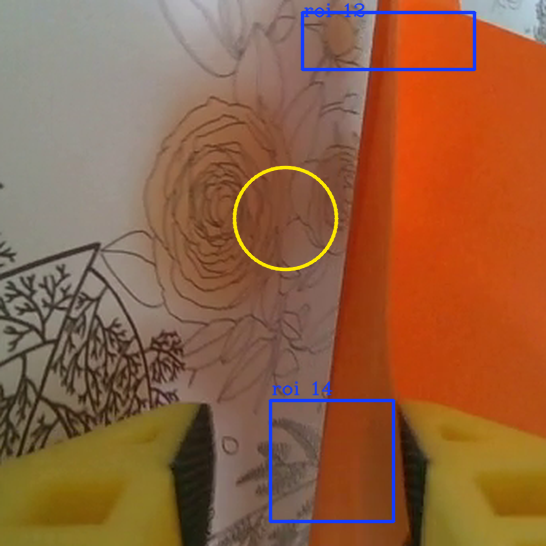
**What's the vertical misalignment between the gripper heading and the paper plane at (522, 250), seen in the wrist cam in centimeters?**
up by 1.7

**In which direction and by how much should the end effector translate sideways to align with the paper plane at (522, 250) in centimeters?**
right by 3.9

